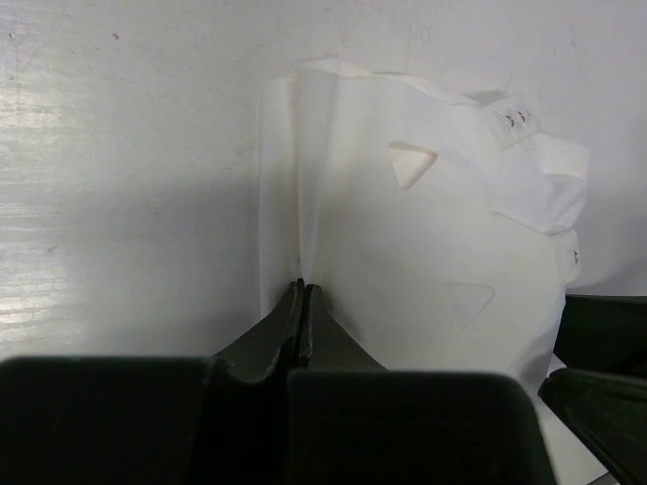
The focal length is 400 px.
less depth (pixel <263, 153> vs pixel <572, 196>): Pixel <263, 153>
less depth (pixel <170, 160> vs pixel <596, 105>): Pixel <170, 160>
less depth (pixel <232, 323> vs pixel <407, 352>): Pixel <232, 323>
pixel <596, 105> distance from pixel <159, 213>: 24.5 centimetres
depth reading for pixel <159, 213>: 12.6 centimetres
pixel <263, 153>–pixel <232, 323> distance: 6.2 centimetres
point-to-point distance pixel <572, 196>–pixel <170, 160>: 21.4 centimetres
